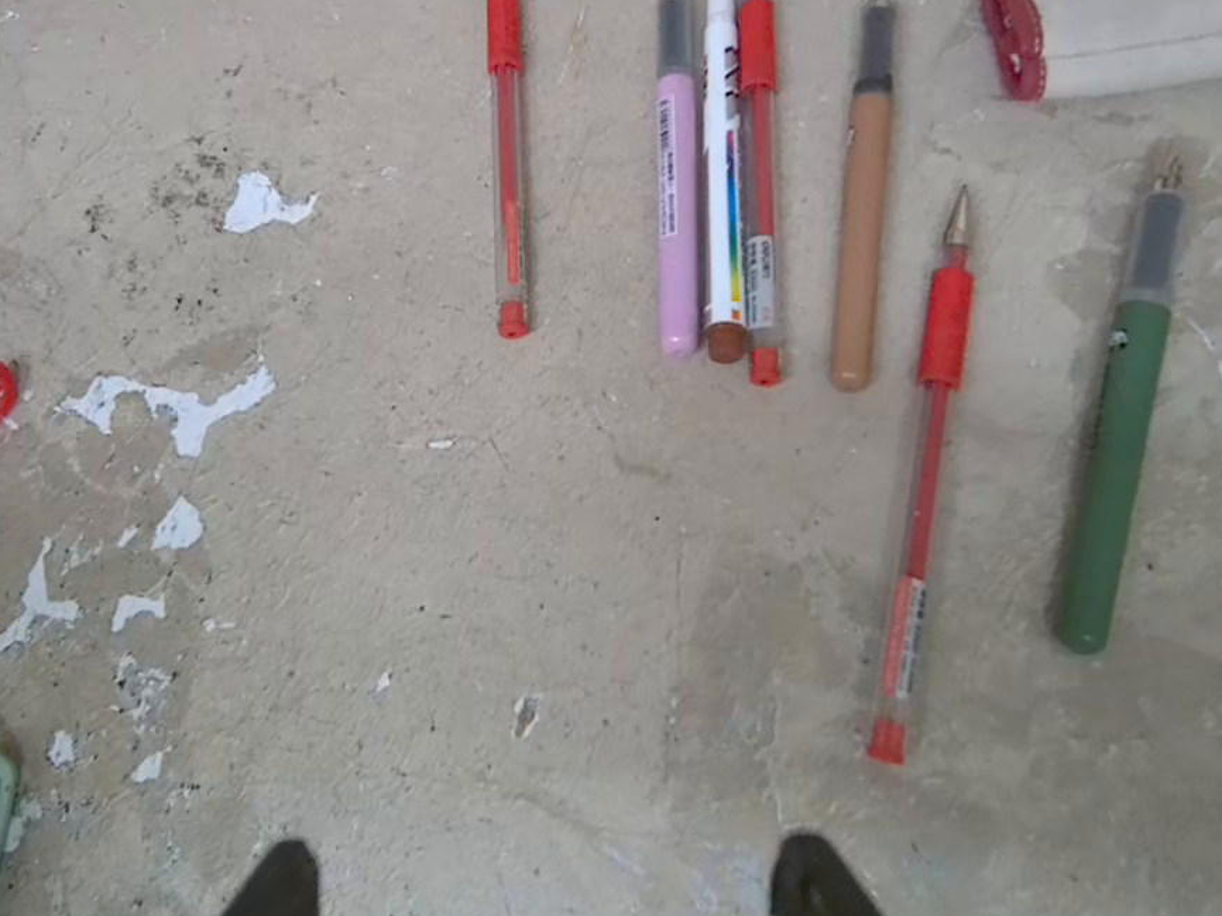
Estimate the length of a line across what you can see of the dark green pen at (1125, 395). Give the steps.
True span ≈ 12.3 cm
Edges: (1077, 651), (1170, 158)
Span in the image = √((1170 - 1077)² + (651 - 158)²) = 502 px
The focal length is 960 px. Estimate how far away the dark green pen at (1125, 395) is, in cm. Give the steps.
Distance from the camera = focal length × true span / span in the image = 960 × 12.3 / 502 = 23.5 cm
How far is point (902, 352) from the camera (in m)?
0.247
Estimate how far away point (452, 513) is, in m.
0.254
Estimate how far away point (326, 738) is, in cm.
23.9
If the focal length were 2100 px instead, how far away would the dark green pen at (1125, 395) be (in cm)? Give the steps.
Distance from the camera = focal length × true span / span in the image = 2100 × 12.3 / 502 = 51.5 cm
